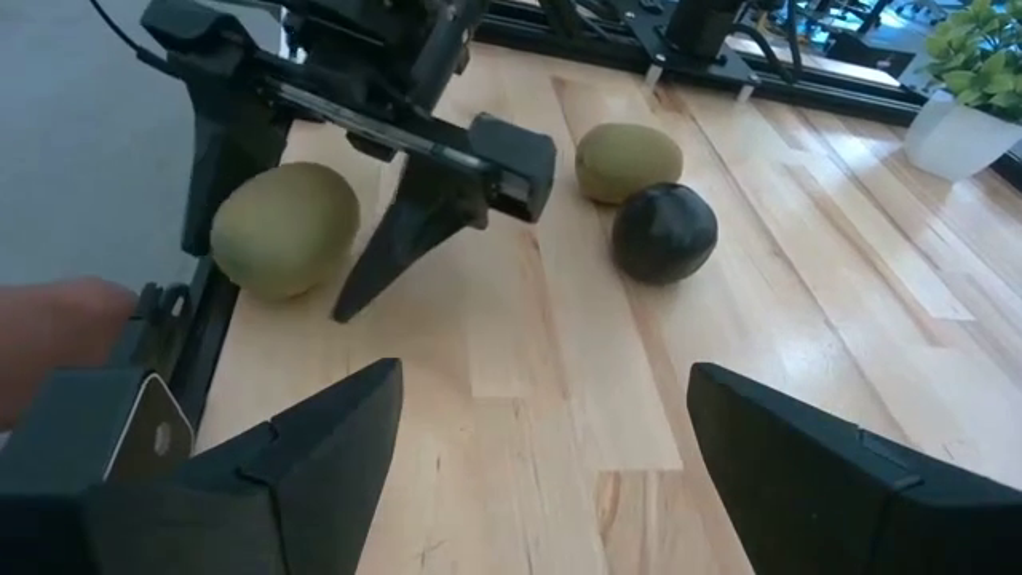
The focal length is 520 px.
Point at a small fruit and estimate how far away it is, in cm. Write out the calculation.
Position in the image: (285, 221)
Endpoints: (233, 281), (339, 175)
Apparent span = √((339 − 233)² + (281 − 175)²) = 150 px
Real span ≈ 6.2 cm
Distance from the camera = focal length × real span ÷ apparent span = 520 × 6.2 ÷ 150 = 21.5 cm
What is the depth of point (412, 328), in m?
0.243
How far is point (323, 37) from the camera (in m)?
0.207
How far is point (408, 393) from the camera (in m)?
0.219
